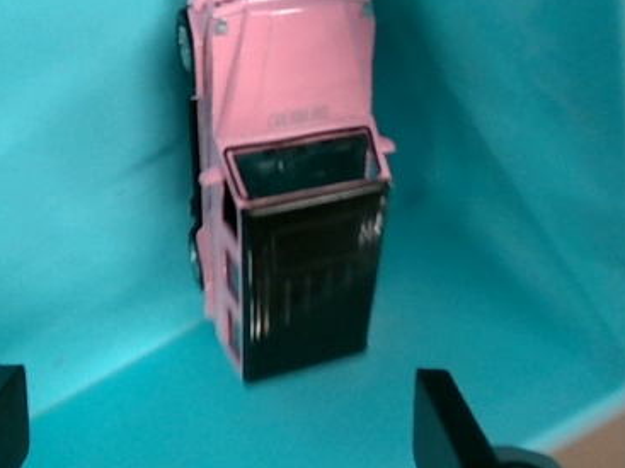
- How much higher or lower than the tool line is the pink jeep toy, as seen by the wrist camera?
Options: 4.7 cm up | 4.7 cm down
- 4.7 cm up
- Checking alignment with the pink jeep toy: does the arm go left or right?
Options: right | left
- right
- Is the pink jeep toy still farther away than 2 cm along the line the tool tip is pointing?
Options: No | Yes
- Yes
